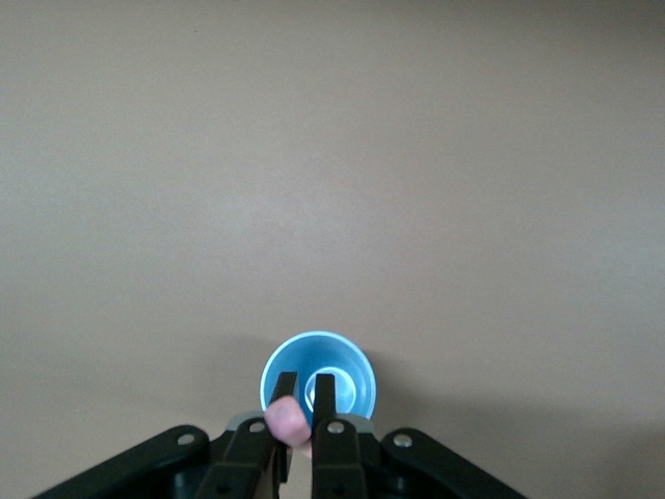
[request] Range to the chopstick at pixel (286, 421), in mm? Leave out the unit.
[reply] 123
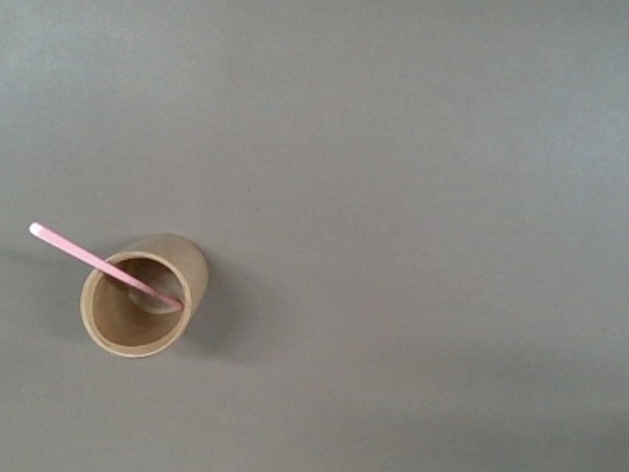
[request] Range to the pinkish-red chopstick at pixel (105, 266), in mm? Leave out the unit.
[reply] 446
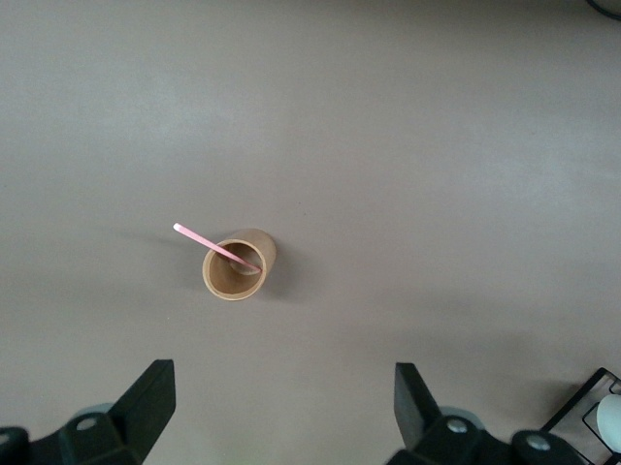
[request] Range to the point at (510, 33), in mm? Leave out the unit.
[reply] 553
